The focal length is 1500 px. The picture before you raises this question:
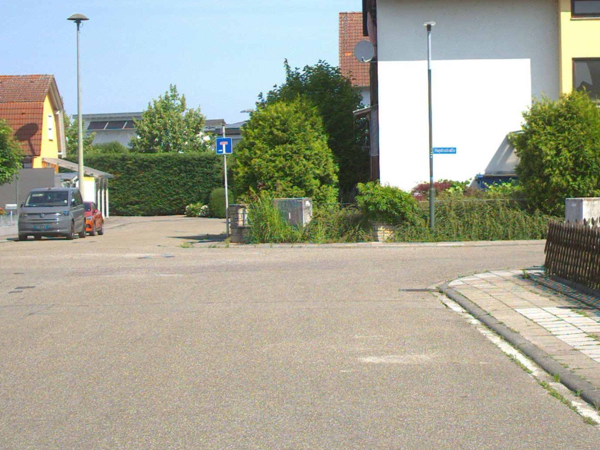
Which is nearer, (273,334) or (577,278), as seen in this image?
(273,334)

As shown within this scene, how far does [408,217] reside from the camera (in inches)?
1411

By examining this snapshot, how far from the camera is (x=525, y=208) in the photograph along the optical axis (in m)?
35.7

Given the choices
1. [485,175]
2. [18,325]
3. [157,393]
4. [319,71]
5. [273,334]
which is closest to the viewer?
[157,393]

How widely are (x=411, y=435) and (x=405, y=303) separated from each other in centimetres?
935

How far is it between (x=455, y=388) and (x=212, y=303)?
7579 millimetres

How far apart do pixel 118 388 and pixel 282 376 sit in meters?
1.32

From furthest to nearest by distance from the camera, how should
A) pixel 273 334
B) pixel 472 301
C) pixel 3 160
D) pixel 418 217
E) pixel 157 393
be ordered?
pixel 3 160 > pixel 418 217 > pixel 472 301 > pixel 273 334 > pixel 157 393

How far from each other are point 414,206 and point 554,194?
334cm

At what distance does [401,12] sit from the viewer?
140 feet

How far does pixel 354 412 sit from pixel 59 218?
4468cm

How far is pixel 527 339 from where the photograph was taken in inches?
547

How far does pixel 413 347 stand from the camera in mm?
13388

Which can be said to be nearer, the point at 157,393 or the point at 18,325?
the point at 157,393

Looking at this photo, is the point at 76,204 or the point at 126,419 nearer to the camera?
the point at 126,419

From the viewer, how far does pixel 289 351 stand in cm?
1299

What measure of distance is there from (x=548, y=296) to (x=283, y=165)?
25076 mm

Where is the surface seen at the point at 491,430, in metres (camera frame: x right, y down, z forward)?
(1.15, 1.23, 9.02)

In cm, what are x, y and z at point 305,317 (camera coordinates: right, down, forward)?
(6, 99, 1610)

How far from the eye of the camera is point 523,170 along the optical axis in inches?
1653

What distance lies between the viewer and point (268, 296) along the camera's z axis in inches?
765

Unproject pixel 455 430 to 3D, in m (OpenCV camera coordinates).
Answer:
(0.93, 1.22, 8.98)

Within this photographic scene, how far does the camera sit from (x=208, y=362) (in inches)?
480
